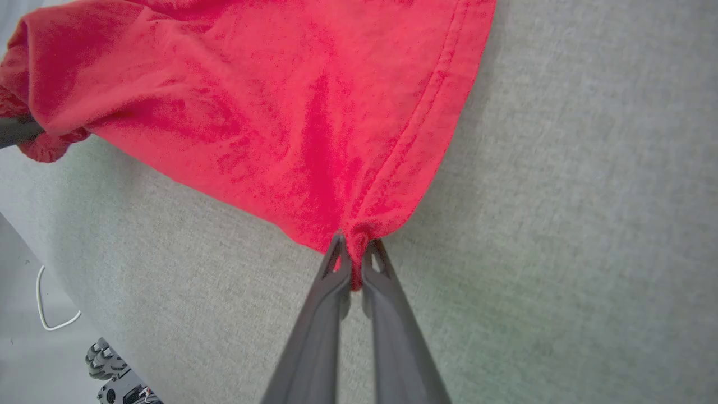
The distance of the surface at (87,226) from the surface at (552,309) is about 36.7 centimetres.
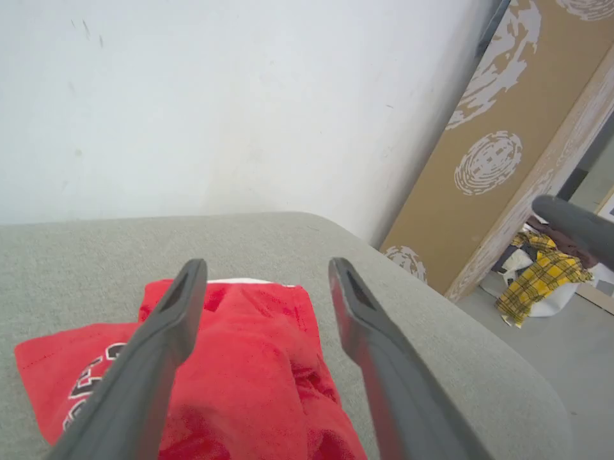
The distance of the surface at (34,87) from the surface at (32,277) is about 27.4 centimetres.
